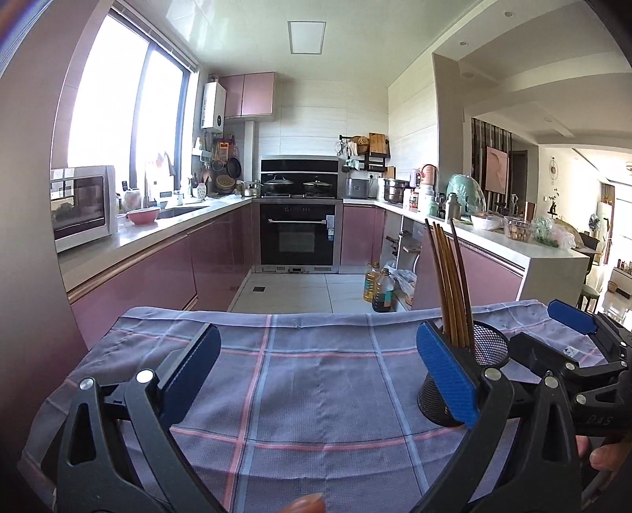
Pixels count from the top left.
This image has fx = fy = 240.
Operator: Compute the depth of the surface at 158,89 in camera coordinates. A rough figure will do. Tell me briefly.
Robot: About 1.3 m.
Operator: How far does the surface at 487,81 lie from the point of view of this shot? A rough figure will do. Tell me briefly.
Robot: Roughly 1.6 m.
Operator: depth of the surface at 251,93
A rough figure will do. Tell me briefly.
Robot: 2.2 m from the camera.
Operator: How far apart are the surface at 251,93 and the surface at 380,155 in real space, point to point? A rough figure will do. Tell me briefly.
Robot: About 1.7 m, straight-line.
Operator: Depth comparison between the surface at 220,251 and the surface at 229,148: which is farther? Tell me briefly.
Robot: That's the surface at 229,148.
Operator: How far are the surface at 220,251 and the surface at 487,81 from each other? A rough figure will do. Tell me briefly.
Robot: ~3.1 m
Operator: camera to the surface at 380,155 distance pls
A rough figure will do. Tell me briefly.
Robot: Somewhere near 2.7 m.
